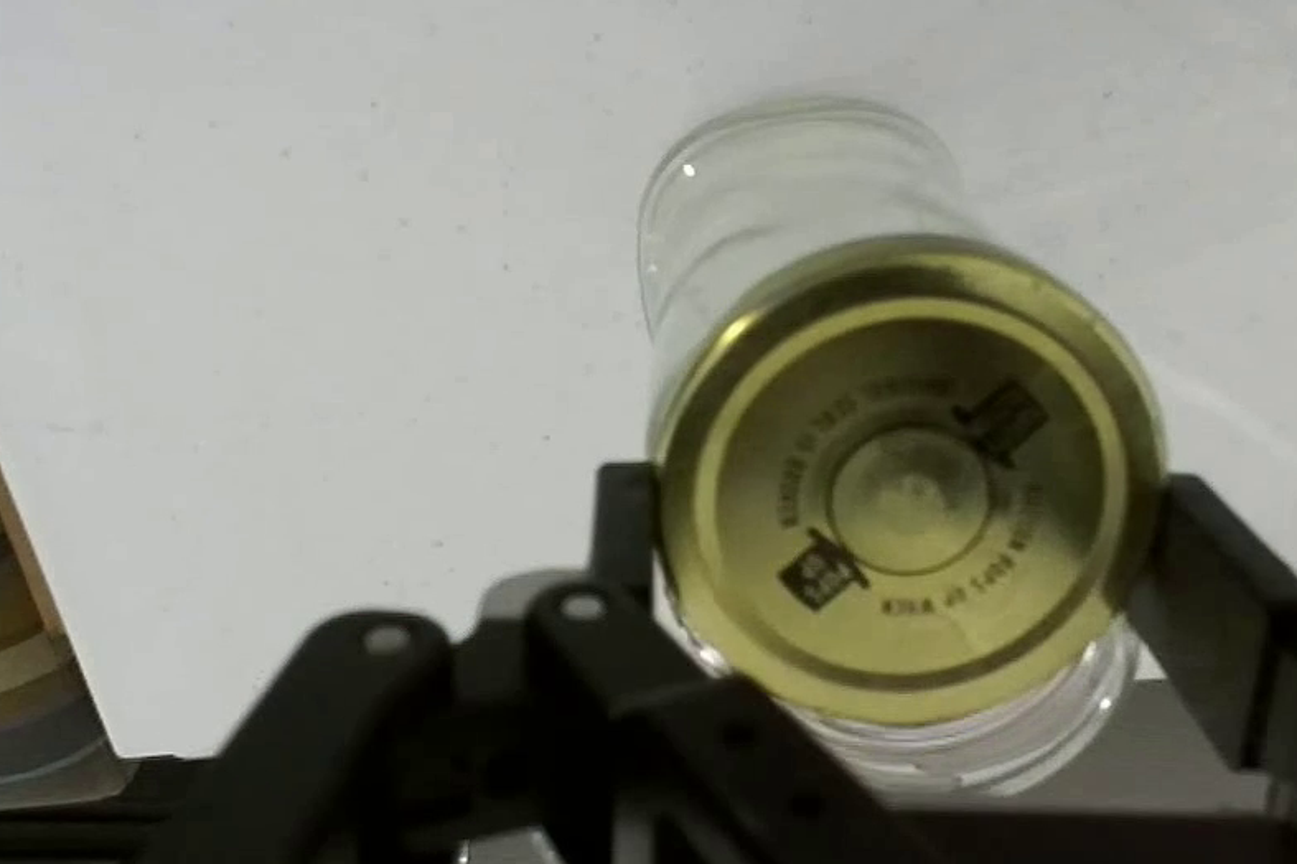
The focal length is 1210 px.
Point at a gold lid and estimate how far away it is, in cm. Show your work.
Pixel: (910, 444)
Endpoints: (659, 498), (1162, 463)
Size in pixels = √((1162 - 659)² + (498 - 463)²) = 504 px
Physical size ≈ 6.3 cm
Depth = focal length · physical size / size in pixels = 1210 · 6.3 / 504 = 15.1 cm
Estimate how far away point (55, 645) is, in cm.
44.7
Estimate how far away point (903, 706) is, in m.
0.155
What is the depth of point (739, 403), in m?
0.150
